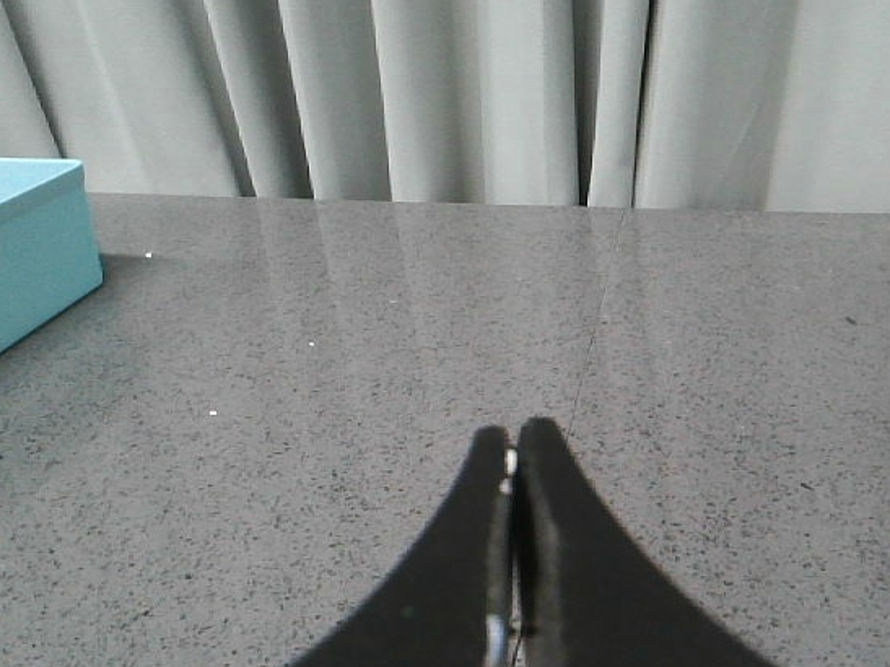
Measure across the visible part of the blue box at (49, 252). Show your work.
Real size ~ 12.6 cm
Edge pixels: (49, 160), (49, 318)
Size in the image = 318 - 160 = 158 px
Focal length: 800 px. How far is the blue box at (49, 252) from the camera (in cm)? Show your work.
Depth = focal length * real size / size in the image = 800 * 12.6 / 158 = 63.8 cm
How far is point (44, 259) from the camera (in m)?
0.59
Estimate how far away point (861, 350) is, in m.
0.51
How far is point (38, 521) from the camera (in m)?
0.41
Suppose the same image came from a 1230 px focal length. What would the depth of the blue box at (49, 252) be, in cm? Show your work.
Depth = focal length * real size / size in the image = 1230 * 12.6 / 158 = 98.1 cm
